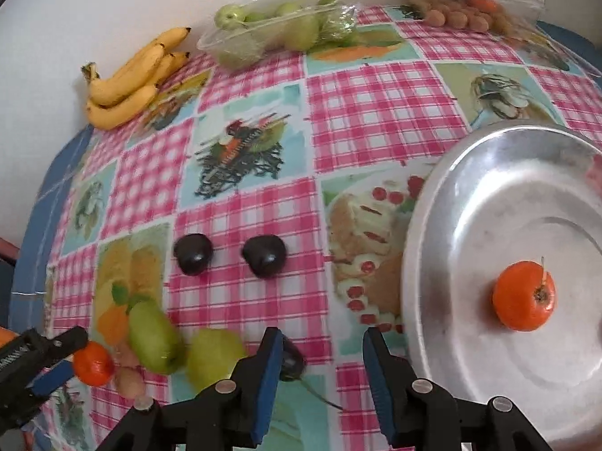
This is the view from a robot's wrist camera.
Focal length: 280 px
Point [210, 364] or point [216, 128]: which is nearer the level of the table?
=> point [216, 128]
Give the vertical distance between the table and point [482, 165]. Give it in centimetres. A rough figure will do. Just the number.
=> 2
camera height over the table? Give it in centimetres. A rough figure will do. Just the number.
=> 15
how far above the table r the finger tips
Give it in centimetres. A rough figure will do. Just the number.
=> 2
